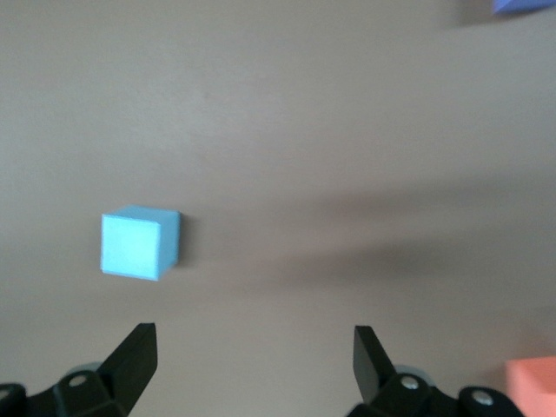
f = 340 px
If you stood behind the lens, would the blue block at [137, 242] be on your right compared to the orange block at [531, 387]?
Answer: no
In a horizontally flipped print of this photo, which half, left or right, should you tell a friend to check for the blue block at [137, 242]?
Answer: right
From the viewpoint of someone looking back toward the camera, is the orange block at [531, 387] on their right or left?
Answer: left
